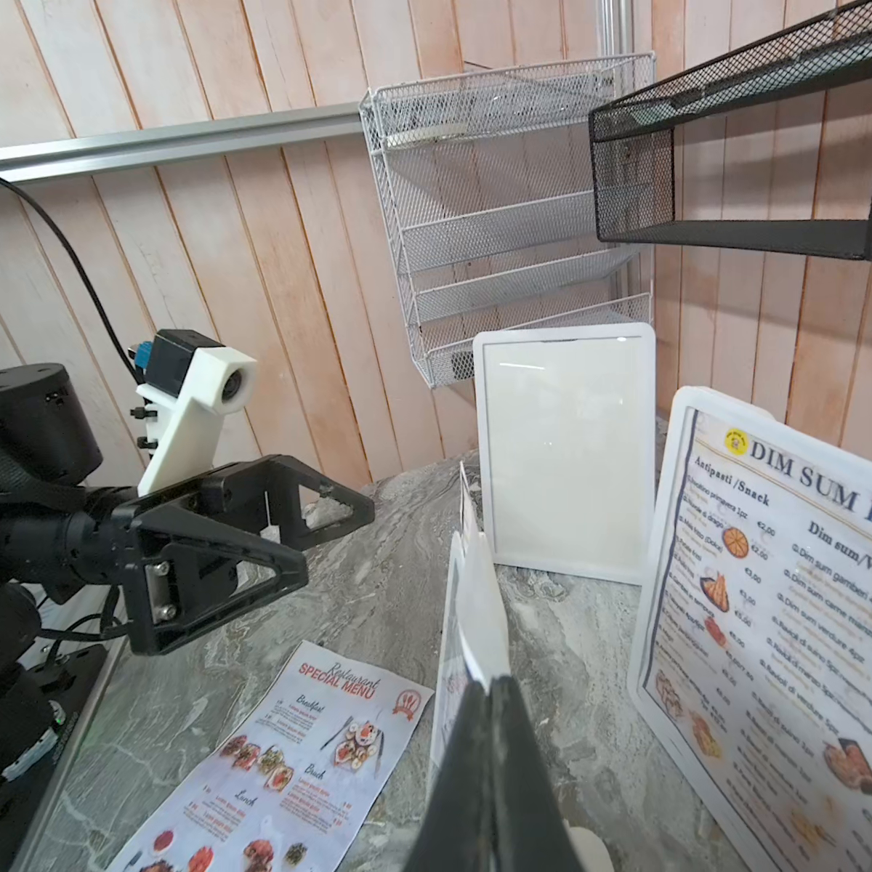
how much further does the gripper need to advance to be level with the colourful Special Menu @ [269, 806]
Around 4.9 inches to go.
wrist cam says up or down from the gripper axis for the colourful Special Menu @ [269, 806]?
Shift down.
Which side would I find the colourful Special Menu @ [269, 806] on relative to my fingers, left or right?
Left, as far as I can tell.
